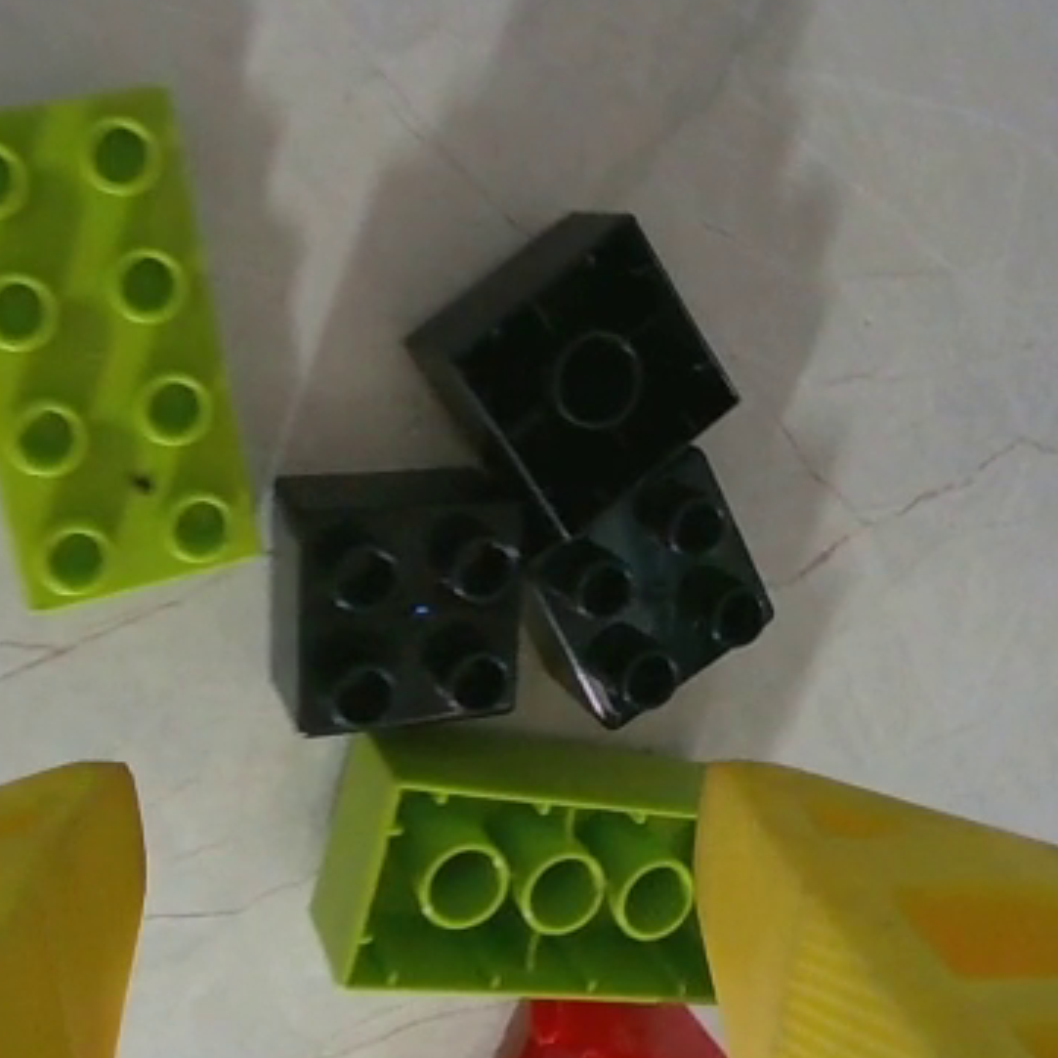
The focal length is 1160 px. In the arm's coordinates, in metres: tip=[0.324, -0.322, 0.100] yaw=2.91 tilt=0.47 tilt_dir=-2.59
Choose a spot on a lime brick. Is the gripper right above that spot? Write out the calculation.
Lime brick: at (514, 871)
Spot straight below the gripper: (228, 569)
Gap right in the picture ≈ 0.037 m
Gap up in the picture ≈ -0.045 m
Picture right, in the arm's axes = (cos(yaw), sin(yaw)) = (cos(2.91), sin(2.91)) = (-0.973, 0.230)
Picture up, in the arm's axes = (-sin(yaw), cos(yaw)) = (-0.230, -0.973)
Move = gap right · picture right + gap up · picture up = 0.037 · (-0.973, 0.230) + (-0.045) · (-0.230, -0.973) = (-0.026, 0.052) m
Target = tip + move = (0.324, -0.322) + (-0.026, 0.052) = (0.298, -0.270) m
Length of the move = √((-0.026)² + 0.052²) = 0.058 m
Lined up (within 0.02 m)? 0.058 ≥ 0.02, so no
